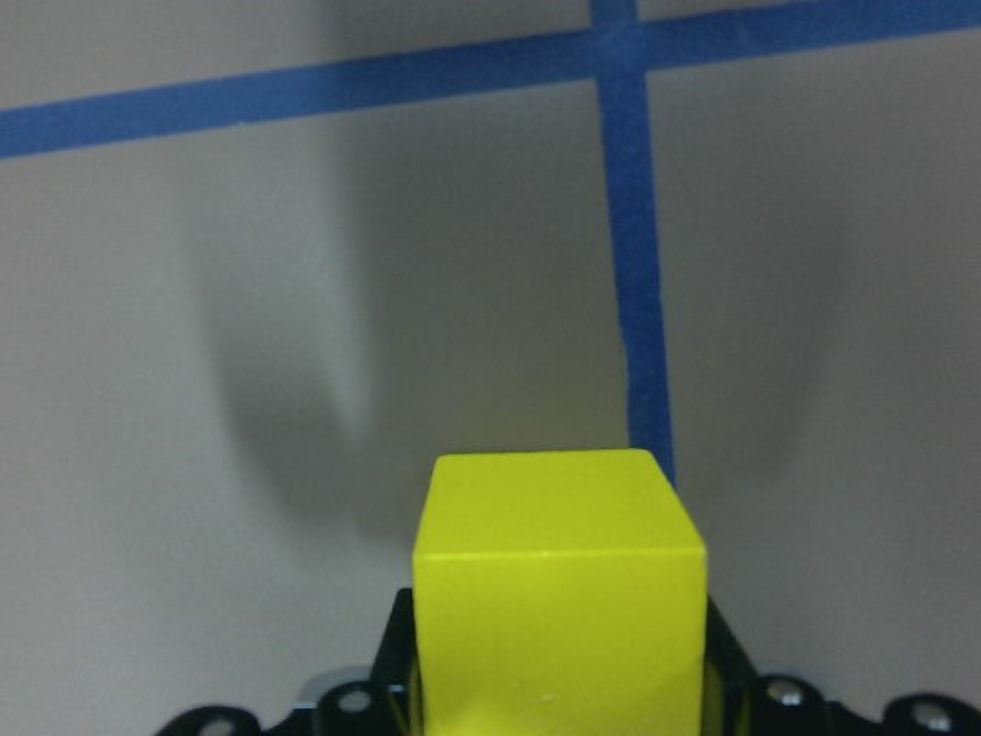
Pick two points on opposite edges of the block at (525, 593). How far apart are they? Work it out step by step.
Real span ≈ 5.1 cm
Endpoints: (416, 593), (705, 593)
Span in pixels = 705 - 416 = 289 px
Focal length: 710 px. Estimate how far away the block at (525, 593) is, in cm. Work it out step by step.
Distance from the camera = focal length * real span / span in pixels = 710 * 5.1 / 289 = 12.5 cm
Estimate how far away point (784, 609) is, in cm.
17.5
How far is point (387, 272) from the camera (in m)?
0.159
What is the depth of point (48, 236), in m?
0.158
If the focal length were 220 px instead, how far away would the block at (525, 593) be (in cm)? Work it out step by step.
Distance from the camera = focal length * real span / span in pixels = 220 * 5.1 / 289 = 3.9 cm
